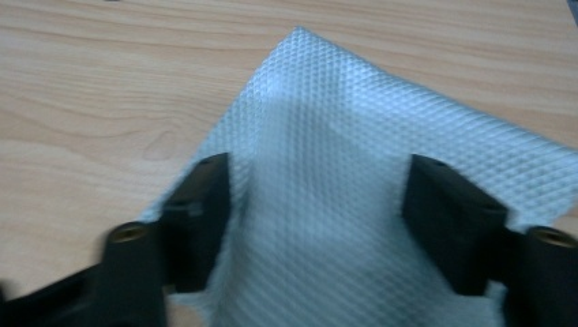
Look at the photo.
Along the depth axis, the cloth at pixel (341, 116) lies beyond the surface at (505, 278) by 4.0cm.
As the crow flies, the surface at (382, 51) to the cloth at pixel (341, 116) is 6.2cm.
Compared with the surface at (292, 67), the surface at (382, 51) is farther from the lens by 3.2cm.
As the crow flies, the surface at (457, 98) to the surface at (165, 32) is 14.2cm.
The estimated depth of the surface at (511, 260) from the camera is 6.2cm.
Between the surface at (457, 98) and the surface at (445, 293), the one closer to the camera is the surface at (445, 293).
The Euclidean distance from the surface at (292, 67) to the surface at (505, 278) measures 8.9cm.
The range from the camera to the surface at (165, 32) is 14.7cm.
